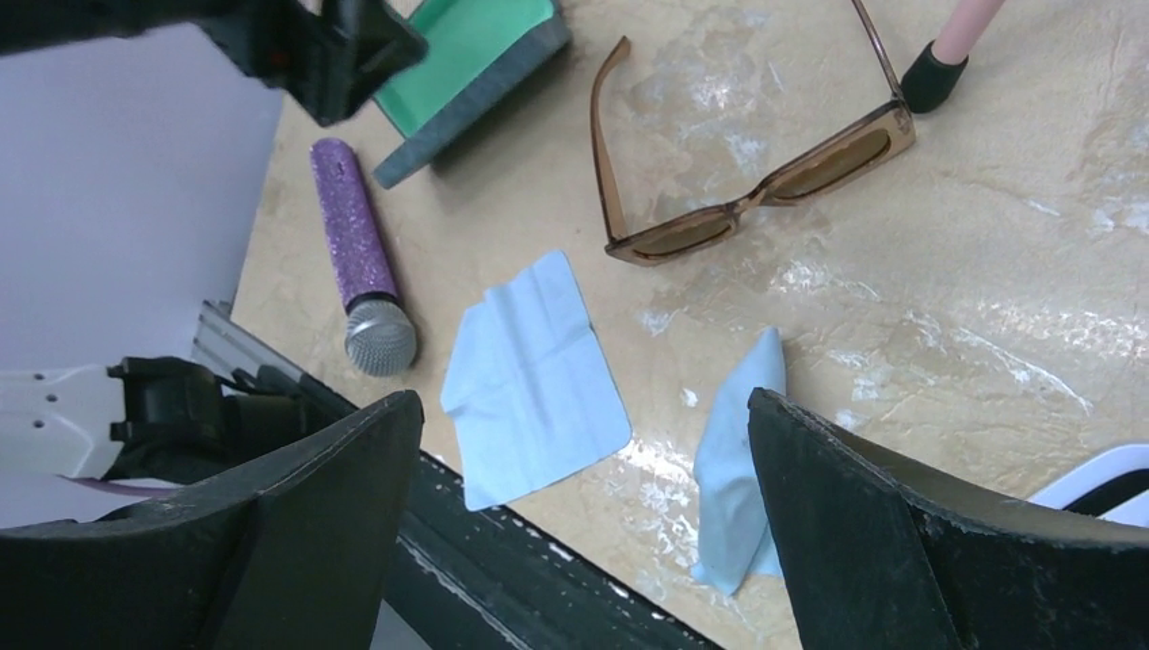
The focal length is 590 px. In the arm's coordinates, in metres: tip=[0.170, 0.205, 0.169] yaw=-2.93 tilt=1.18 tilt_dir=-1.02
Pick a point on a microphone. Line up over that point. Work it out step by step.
Microphone: at (381, 331)
Where the gripper would land: (794, 456)
Error right in the picture ≈ -0.269 m
Error up in the picture ≈ 0.092 m
Picture right, in the arm's axes = (cos(yaw), sin(yaw)) = (cos(-2.93), sin(-2.93)) = (-0.978, -0.210)
Picture up, in the arm's axes = (-sin(yaw), cos(yaw)) = (0.210, -0.978)
Move = error right × picture right + error up × picture up = -0.269 × (-0.978, -0.210) + 0.092 × (0.210, -0.978) = (0.282, -0.033) m
Target = tip + move = (0.170, 0.205) + (0.282, -0.033) = (0.452, 0.172) m
Distance to move = √(0.282² + (-0.033)²) = 0.284 m
Lined up before the move (within 0.02 m)? 0.284 ≥ 0.02, so no
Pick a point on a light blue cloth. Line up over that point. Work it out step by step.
Light blue cloth: at (533, 402)
Where the gripper would land: (794, 456)
Error right in the picture ≈ -0.160 m
Error up in the picture ≈ 0.037 m
Picture right, in the arm's axes = (cos(yaw), sin(yaw)) = (cos(-2.93), sin(-2.93)) = (-0.978, -0.210)
Picture up, in the arm's axes = (-sin(yaw), cos(yaw)) = (0.210, -0.978)
Move = error right × picture right + error up × picture up = -0.160 × (-0.978, -0.210) + 0.037 × (0.210, -0.978) = (0.164, -0.003) m
Target = tip + move = (0.170, 0.205) + (0.164, -0.003) = (0.334, 0.202) m
Distance to move = √(0.164² + (-0.003)²) = 0.164 m
Lined up before the move (within 0.02 m)? 0.164 ≥ 0.02, so no
